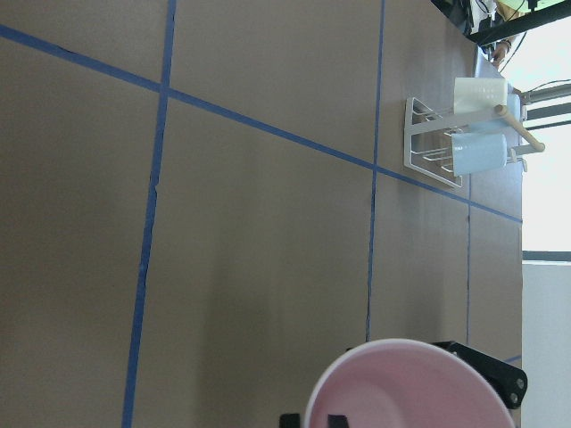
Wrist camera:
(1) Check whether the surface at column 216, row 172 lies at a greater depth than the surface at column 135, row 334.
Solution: yes
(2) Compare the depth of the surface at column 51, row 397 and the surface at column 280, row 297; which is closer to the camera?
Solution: the surface at column 51, row 397
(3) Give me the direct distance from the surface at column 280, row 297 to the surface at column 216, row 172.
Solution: 18.4 cm
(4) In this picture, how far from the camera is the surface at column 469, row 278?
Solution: 97.1 cm
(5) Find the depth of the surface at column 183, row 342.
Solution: 44.0 cm
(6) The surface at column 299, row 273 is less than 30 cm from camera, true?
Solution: no
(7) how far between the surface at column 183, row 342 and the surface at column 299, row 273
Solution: 19.0 cm
